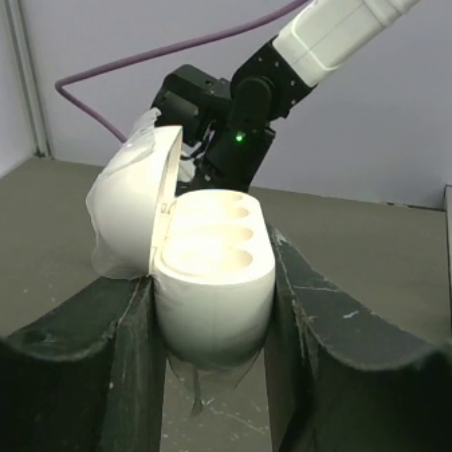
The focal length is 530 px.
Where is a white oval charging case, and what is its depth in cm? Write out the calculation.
Location: (200, 240)
Edge pixels: (140, 157), (258, 347)
Apparent size = √((258 - 140)² + (347 - 157)²) = 224 px
Actual size ≈ 4.5 cm
Depth = focal length × actual size / apparent size = 530 × 4.5 / 224 = 10.6 cm
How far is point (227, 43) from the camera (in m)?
0.807
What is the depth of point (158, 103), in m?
0.515
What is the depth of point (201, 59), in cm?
83.3
